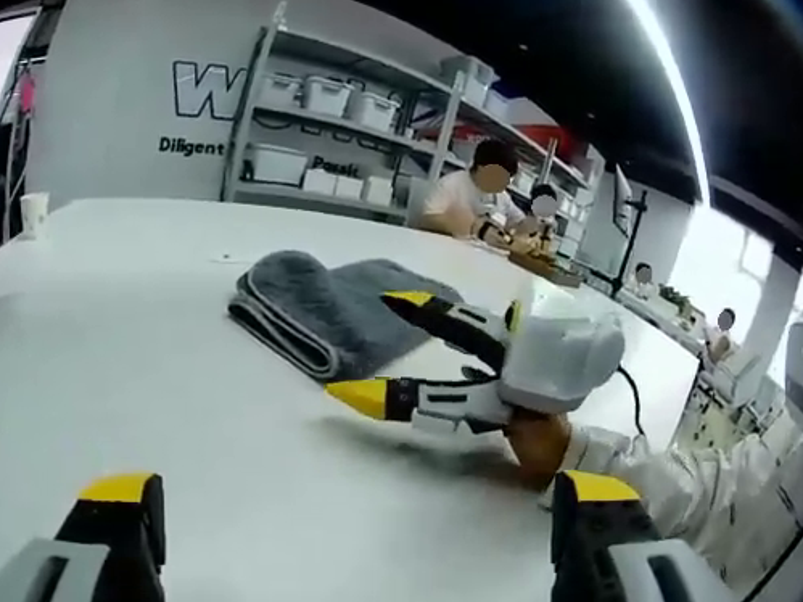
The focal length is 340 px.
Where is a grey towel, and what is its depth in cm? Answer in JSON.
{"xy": [319, 316], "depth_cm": 34.7}
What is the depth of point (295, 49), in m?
1.89
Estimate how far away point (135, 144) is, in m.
1.91
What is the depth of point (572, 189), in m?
4.34
